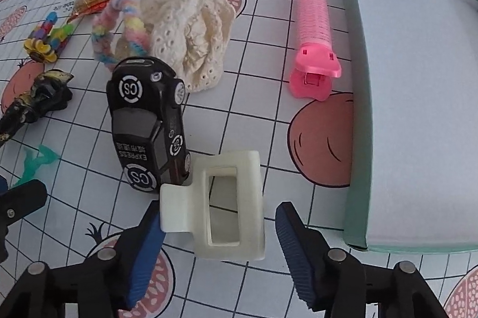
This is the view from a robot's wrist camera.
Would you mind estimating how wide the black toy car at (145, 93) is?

Roughly 33 mm.

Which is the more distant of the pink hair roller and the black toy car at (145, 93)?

The pink hair roller, I'd say.

